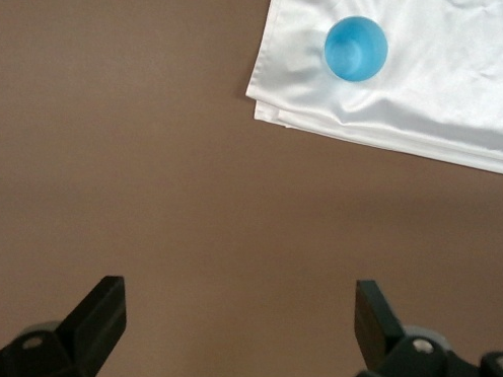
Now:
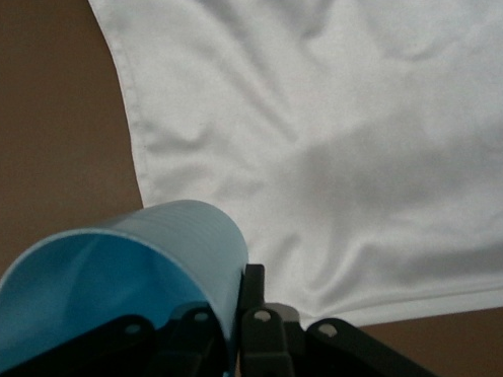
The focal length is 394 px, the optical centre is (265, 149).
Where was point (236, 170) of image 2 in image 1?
[331, 26]
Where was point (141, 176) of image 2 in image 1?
[273, 4]
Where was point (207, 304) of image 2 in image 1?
on the gripper
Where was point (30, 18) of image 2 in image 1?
out of view
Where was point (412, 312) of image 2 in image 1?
[393, 145]
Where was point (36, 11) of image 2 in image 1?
out of view
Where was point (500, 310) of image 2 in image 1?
[438, 164]
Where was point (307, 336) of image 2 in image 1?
on the gripper
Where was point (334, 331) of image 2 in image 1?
on the gripper
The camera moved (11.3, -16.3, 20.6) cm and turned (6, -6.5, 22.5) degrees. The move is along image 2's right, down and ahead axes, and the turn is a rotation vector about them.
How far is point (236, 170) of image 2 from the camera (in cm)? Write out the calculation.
Same point in image 1: (331, 26)
Lens distortion: small
Without the rotation = (331, 26) rotated by (-6, 6.5, -22.5) degrees = (330, 43)
Disparity in y = 43 - 170 = -127 px
Pixels from centre = 43 - 149 = -106 px
Depth = (focal length * move down - pixels from centre * move ahead) / disparity = (394 * (-16.3) - (-106) * 20.6) / (-127) = (-6422.2 - (-2183.6)) / (-127) = -4238.6 / (-127) = 33.4 cm
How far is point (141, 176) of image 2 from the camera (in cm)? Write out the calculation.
Same point in image 1: (273, 4)
Lens distortion: small
Without the rotation = (273, 4) rotated by (-6, 6.5, -22.5) degrees = (269, 47)
Disparity in y = 47 - 176 = -129 px
Pixels from centre = 47 - 149 = -102 px
Depth = (focal length * move down - pixels from centre * move ahead) / disparity = (394 * (-16.3) - (-102) * 20.6) / (-129) = (-6422.2 - (-2101.2)) / (-129) = -4321 / (-129) = 33.5 cm
